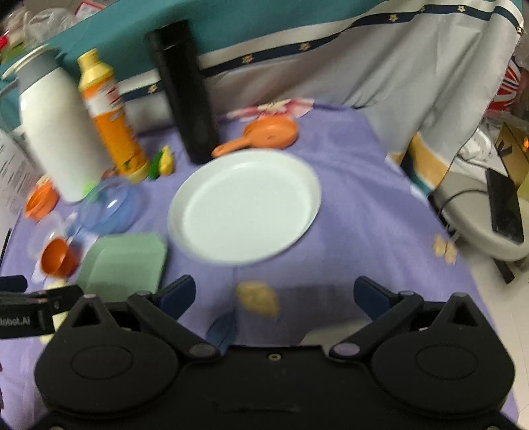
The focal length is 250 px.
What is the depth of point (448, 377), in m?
0.037
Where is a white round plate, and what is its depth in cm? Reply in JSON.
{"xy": [245, 206], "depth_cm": 30.4}
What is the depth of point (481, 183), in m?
0.339
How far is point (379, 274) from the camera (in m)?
0.224
